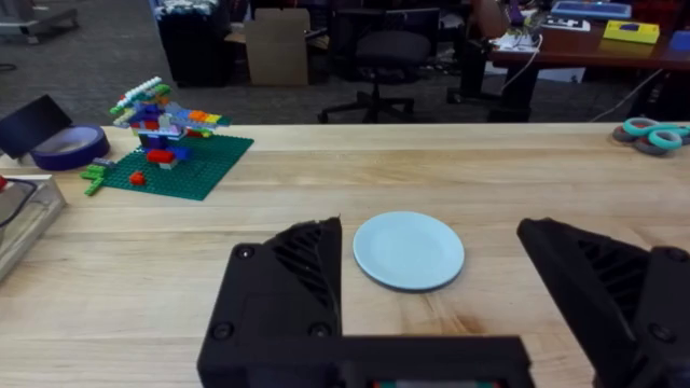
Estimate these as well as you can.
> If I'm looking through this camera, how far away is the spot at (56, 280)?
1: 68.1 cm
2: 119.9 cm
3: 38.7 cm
3
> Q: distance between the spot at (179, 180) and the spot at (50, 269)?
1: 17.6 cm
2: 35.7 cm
1
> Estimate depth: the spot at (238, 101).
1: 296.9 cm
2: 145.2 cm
1
